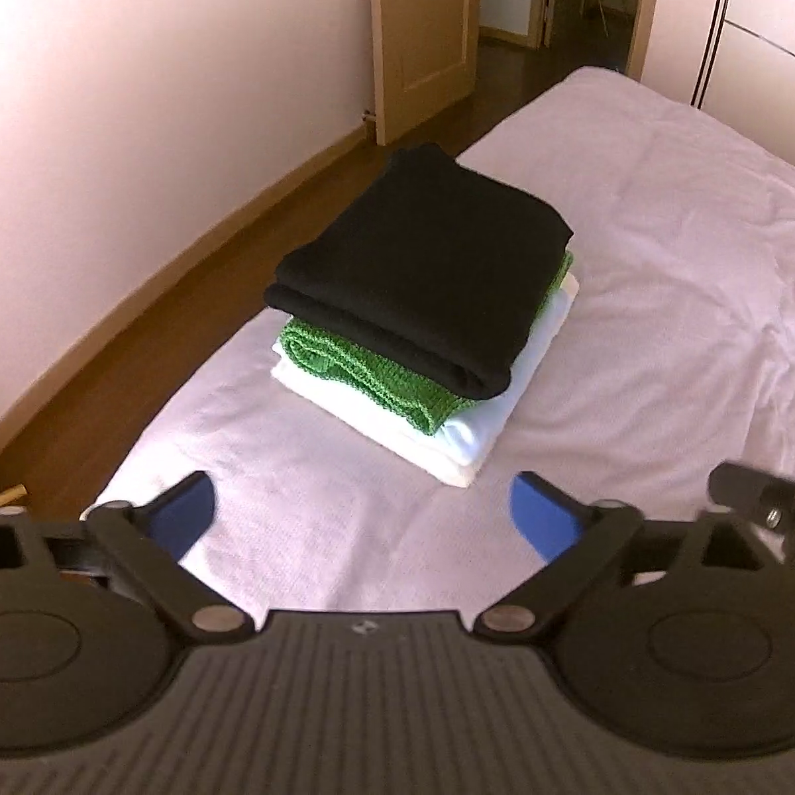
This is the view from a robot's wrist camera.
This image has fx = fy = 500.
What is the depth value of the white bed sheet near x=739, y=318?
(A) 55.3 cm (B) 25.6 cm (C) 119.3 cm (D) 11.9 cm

A

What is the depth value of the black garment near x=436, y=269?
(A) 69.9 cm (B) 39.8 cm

B

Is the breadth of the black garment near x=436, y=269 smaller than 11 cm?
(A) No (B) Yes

A

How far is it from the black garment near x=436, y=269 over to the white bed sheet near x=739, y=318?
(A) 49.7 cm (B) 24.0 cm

A

